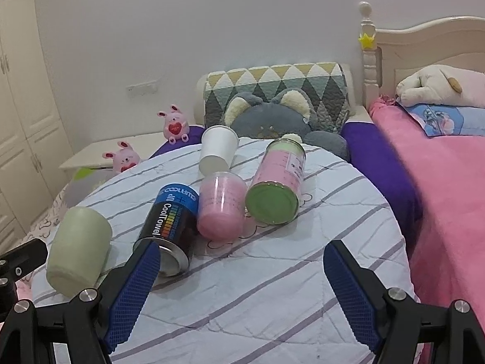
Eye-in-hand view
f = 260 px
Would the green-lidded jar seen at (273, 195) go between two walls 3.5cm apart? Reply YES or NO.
NO

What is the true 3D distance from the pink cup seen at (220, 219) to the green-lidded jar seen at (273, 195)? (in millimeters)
My estimate is 69mm.

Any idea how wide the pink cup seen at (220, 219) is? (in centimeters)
It measures about 5.5cm.

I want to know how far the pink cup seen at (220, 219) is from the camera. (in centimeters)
Roughly 28.9cm.

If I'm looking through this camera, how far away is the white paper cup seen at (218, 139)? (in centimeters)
Looks like 45.9cm.

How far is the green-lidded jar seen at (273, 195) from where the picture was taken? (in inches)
11.8in from the camera.

